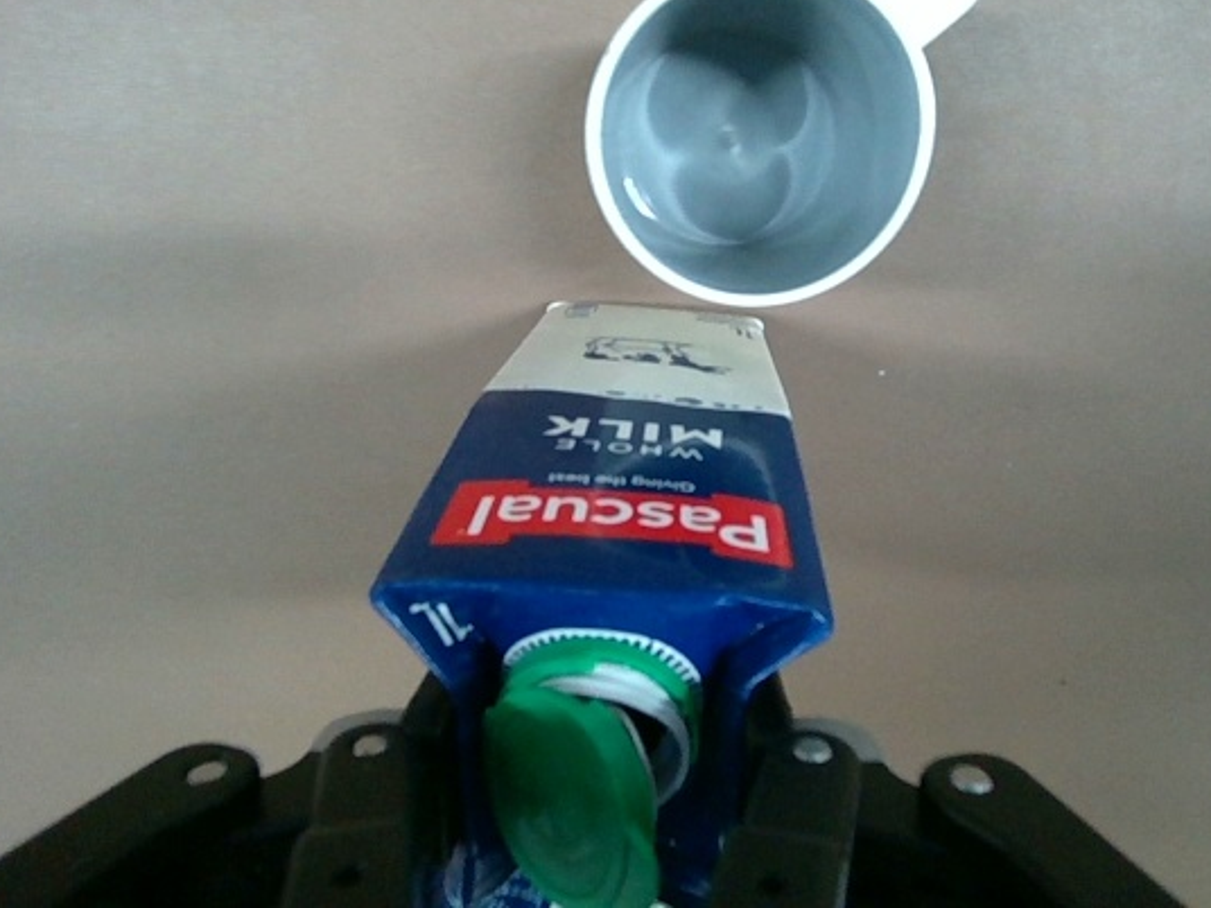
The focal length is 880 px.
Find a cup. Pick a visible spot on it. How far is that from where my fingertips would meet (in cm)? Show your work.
Where the fingertips would meet: at (609, 706), depth ≈ 16.4 cm
Cup: at (760, 105), depth ≈ 29.4 cm
Forward = object depth - fingertip depth = 29.4 - 16.4 = 13.0 cm
Right of the fingertips ≈ 4.3 cm
Down from the fingertips ≈ -15.3 cm
Distance = sqrt(forward^2 + right^2 + down^2) = sqrt(13.0^2 + 4.3^2 + (-15.3)^2) = 20.5 cm
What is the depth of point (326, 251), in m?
0.306
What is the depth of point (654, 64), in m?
0.279
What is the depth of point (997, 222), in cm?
30.5
